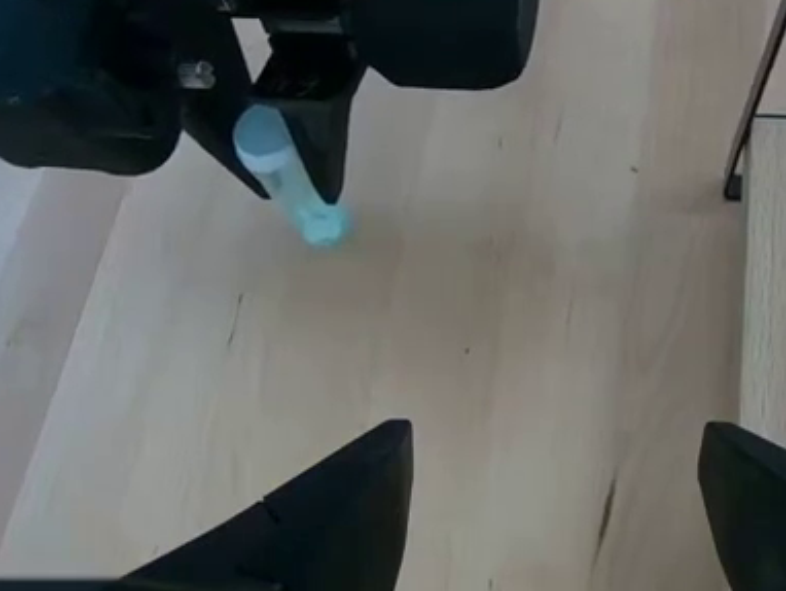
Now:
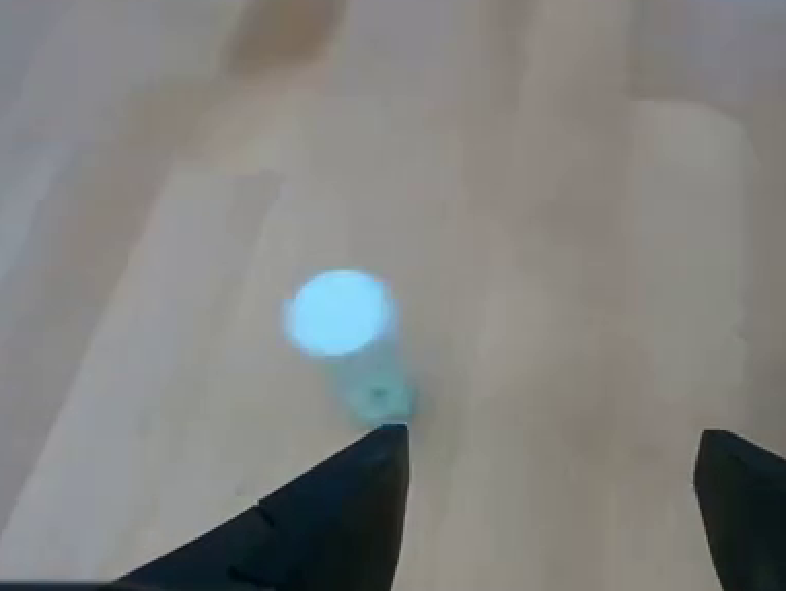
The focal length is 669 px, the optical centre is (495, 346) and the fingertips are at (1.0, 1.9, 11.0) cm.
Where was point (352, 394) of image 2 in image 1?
[295, 215]
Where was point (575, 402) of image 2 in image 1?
[487, 229]
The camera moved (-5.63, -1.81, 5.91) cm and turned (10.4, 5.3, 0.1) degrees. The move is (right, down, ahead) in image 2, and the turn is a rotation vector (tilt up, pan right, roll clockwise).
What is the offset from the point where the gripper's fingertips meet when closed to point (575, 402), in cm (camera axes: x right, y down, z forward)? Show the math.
Same point in image 1: (487, 229)
Lens distortion: small
Without the rotation = (487, 229) rotated by (-10.4, -5.3, -0.1) degrees = (425, 351)
Disparity in x = 425 − 575 = -150 px
Pixels from centre = 425 − 495 = -70 px
Depth = (focal length × move right − pixels from centre × move ahead) ÷ disparity = (669 × (-5.63) − (-70) × 5.91) ÷ (-150) = (-3766.47 − (-413.7)) ÷ (-150) = -3352.77 ÷ (-150) = 22.4 cm
Right of the camera = (x − centre x) × depth ÷ focal length = (575 − 495) × 22.4 ÷ 669 = 2.7 cm
Down from the camera = (y − centre y) × depth ÷ focal length = (402 − 346) × 22.4 ÷ 669 = 1.9 cm
Offset = (right, down, depth) − fingertips = (2.7, 1.9, 22.4) − (1.0, 1.9, 11.0) = (1.7, 0.0, 11.4) cm
Is that point where the fingertips would close? no
